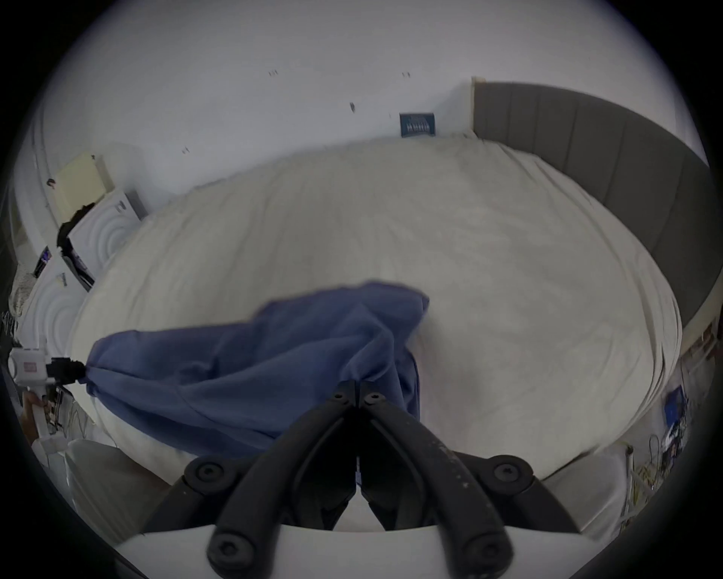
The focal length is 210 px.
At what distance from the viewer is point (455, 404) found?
0.493 feet

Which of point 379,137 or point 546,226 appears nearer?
point 546,226

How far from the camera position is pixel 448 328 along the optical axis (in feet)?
0.634

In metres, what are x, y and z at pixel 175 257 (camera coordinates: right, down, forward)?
(-0.420, -0.074, 0.360)

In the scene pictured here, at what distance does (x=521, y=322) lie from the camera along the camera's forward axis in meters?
0.179

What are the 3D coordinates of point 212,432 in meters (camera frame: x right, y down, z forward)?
(-0.135, 0.129, 0.135)

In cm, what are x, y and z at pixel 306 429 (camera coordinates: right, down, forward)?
(-2.0, 4.9, 6.4)

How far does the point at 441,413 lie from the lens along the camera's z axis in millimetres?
148

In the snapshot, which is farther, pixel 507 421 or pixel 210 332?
pixel 210 332

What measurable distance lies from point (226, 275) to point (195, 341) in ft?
0.387

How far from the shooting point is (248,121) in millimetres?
757

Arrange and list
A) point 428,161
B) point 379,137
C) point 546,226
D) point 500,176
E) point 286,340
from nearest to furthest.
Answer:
point 286,340 → point 546,226 → point 500,176 → point 428,161 → point 379,137

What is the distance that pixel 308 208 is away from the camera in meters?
0.374

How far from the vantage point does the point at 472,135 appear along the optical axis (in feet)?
2.401

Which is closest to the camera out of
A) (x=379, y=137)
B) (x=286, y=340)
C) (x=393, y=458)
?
(x=393, y=458)

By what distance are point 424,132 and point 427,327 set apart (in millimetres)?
1091

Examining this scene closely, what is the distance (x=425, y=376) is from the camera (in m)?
0.170

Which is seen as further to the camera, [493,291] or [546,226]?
[546,226]

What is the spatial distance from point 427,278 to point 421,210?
0.469 ft

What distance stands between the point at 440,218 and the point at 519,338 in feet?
0.678

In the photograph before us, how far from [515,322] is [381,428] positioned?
7.44 inches

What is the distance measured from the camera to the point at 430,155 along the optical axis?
0.508 metres

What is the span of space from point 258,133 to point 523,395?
130.3 cm
